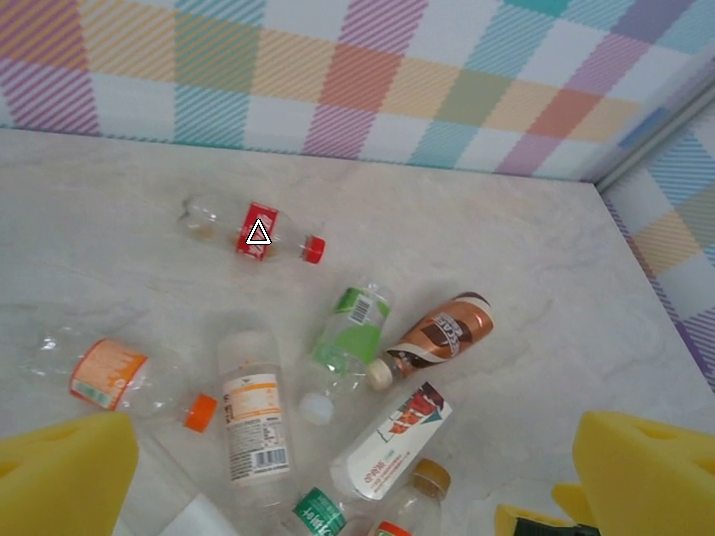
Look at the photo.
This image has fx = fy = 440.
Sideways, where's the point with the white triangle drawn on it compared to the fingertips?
left: 98 millimetres

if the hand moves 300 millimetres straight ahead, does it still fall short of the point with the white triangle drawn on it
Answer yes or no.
yes

